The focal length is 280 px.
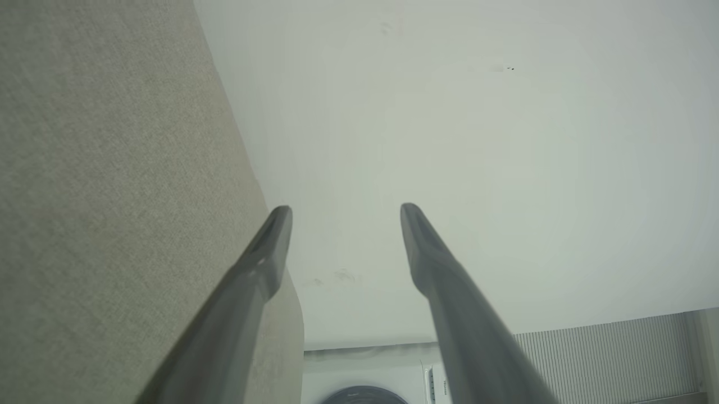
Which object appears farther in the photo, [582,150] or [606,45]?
[582,150]

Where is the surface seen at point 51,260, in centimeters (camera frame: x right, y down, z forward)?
(-15.2, 3.4, 12.7)

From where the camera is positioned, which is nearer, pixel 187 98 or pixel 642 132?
pixel 187 98

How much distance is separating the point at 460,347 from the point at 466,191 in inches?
27.90

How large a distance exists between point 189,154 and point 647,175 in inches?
39.93

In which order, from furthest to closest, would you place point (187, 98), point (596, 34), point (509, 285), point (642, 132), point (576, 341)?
point (576, 341)
point (509, 285)
point (642, 132)
point (596, 34)
point (187, 98)

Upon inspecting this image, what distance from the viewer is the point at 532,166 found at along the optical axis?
67.6cm

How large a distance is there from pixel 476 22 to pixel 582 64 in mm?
246

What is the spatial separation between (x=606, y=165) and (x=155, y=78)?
92.3cm

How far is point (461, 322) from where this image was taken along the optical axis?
6.4cm

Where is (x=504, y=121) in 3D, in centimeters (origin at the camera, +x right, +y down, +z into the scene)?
(33.0, -16.0, 60.8)

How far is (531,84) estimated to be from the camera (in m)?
0.560

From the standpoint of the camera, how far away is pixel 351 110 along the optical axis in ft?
1.916

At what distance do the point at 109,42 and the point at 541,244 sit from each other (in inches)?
40.14

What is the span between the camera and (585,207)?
75.6 centimetres

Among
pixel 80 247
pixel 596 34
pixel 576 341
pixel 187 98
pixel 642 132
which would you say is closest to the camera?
pixel 80 247

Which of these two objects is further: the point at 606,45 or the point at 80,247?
the point at 606,45

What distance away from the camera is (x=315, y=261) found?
0.866 m

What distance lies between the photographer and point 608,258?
2.691 ft

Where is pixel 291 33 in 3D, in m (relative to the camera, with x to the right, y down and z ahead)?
(-0.120, -0.291, 0.494)

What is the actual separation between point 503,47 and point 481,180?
0.311 m

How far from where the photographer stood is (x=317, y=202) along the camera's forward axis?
727 mm

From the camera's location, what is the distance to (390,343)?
1.001 meters
